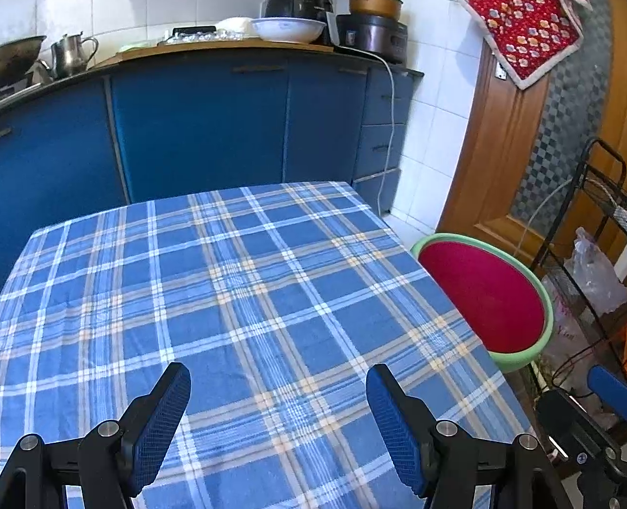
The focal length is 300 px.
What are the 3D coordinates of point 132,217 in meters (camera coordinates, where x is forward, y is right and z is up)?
(0.392, -0.269, 0.063)

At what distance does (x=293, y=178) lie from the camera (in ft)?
3.12

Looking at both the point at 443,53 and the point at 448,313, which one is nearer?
the point at 448,313

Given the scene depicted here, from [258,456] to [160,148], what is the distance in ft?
2.07

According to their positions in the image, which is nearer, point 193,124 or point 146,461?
point 146,461

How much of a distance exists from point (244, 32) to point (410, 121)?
2.894 ft

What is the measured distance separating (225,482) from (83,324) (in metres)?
0.21

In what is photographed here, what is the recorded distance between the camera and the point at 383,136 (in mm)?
1211

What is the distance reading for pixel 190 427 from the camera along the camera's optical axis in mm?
180

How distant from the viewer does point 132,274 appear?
0.980 ft

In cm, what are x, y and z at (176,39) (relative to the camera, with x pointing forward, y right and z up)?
(56.6, -32.2, 56.8)

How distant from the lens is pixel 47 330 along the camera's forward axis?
21.8 cm

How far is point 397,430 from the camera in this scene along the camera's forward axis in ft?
0.26

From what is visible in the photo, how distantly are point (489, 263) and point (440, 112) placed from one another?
1011 mm

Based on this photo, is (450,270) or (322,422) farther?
(450,270)

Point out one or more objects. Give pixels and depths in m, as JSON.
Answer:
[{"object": "blue cabinets", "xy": [200, 116], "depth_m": 0.610}]

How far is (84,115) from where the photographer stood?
0.41 metres

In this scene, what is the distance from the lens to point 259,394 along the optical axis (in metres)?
0.21
